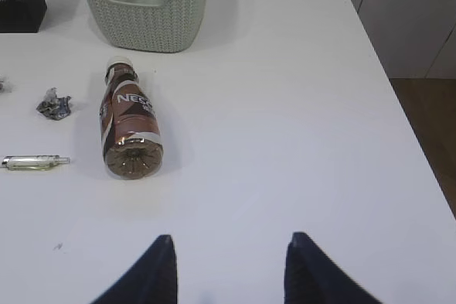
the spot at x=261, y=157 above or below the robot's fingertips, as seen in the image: above
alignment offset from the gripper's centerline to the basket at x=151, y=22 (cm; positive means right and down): [-9.1, -3.7]
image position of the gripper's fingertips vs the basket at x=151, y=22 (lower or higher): lower
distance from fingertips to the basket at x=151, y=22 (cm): 43.2
